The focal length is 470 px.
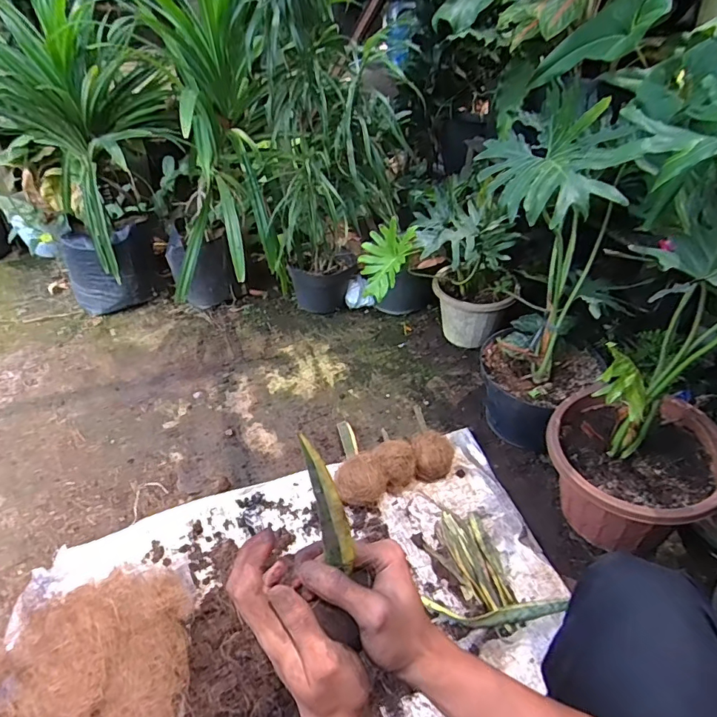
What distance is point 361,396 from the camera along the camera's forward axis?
125.1cm

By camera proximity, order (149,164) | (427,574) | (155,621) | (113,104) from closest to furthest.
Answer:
(155,621) < (427,574) < (113,104) < (149,164)

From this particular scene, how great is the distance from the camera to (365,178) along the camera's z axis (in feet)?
4.241

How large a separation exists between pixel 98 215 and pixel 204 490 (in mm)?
864

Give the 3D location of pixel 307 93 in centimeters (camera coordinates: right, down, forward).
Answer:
(-12.0, -61.8, 110.0)

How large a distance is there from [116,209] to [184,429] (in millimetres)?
885

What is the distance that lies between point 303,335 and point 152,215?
0.736 m

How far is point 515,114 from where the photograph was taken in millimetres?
1021

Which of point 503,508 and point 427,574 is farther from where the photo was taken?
point 503,508

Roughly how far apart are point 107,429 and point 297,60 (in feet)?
3.189

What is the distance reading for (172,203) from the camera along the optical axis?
5.530 feet

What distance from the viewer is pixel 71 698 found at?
0.677 metres

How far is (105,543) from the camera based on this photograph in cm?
93.6

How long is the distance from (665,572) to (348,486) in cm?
59.9

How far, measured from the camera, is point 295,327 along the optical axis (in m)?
1.486

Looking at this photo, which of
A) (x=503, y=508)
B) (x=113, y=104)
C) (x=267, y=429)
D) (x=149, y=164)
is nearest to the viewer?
(x=503, y=508)

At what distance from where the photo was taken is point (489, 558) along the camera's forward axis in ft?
3.004

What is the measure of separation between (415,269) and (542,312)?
432 mm

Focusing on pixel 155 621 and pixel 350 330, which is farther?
pixel 350 330

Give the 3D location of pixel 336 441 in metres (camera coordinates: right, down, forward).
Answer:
(-0.053, 0.199, 1.139)

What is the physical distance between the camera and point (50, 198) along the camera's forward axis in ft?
5.417

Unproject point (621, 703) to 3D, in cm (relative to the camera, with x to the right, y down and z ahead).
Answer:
(22.2, 29.1, 39.8)

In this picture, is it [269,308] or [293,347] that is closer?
[293,347]
